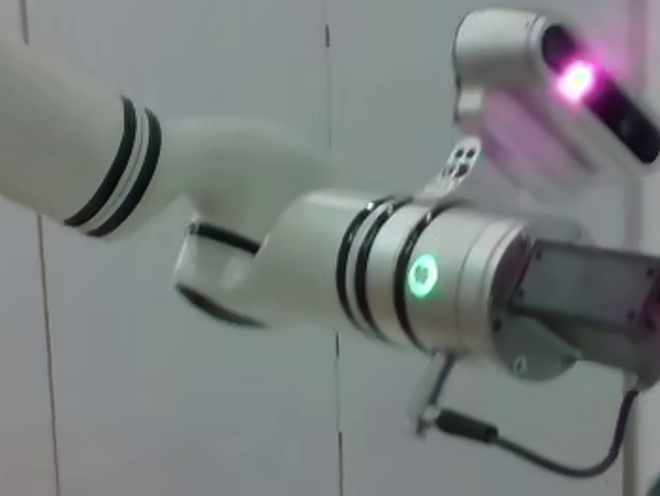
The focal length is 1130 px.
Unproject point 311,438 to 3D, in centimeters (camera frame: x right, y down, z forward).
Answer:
(-2.3, 22.9, 136.1)

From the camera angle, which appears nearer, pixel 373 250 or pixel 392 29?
pixel 373 250

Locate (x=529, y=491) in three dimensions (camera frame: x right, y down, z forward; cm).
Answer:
(24.2, 29.6, 136.8)

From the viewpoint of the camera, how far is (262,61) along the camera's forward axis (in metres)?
1.23

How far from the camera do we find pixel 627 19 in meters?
1.23

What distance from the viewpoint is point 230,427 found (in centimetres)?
135.7

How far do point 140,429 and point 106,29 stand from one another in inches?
18.34

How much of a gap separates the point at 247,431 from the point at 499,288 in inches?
37.23

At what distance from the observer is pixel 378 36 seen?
4.029 ft

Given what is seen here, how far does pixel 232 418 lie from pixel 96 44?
457 millimetres

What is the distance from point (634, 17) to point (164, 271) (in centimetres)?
59.5

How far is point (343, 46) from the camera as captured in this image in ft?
4.03

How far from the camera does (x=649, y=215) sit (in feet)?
3.97

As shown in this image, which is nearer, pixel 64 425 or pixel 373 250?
pixel 373 250

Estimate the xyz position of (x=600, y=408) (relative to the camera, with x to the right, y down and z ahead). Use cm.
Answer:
(32.4, 19.3, 134.9)

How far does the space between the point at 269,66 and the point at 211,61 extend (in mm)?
62

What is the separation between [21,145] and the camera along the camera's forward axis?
0.49 meters

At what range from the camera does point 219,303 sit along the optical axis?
0.57 m

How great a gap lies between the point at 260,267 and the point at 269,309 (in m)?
0.02

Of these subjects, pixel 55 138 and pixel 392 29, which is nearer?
pixel 55 138

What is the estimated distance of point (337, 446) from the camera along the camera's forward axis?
53.67 inches
